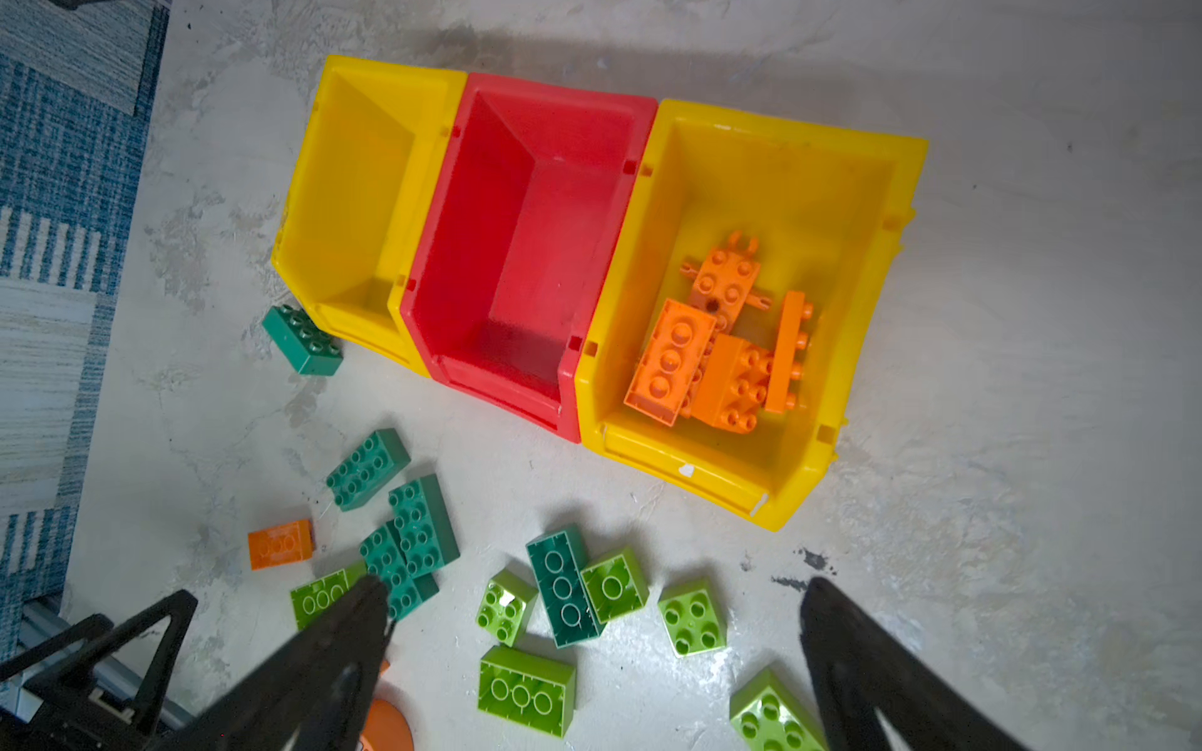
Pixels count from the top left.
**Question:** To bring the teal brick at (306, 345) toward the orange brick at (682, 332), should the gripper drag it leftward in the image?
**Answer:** no

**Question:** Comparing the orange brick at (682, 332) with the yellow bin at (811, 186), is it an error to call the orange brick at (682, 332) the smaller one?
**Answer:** no

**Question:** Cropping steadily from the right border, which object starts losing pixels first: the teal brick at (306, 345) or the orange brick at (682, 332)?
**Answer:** the orange brick

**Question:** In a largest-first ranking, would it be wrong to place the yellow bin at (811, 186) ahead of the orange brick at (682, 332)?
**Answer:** no

